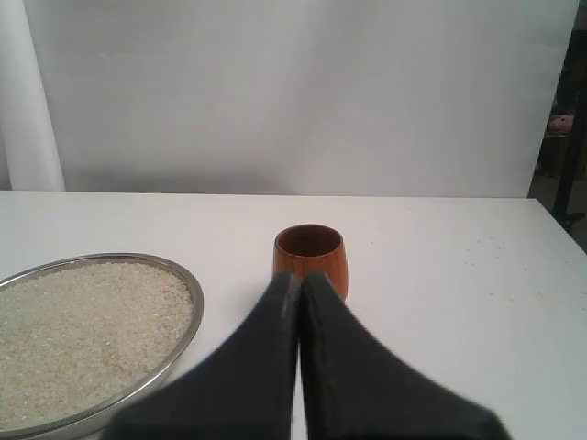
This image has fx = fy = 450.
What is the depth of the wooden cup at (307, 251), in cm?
41.0
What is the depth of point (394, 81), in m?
0.663
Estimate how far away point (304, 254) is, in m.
0.446
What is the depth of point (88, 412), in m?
0.304
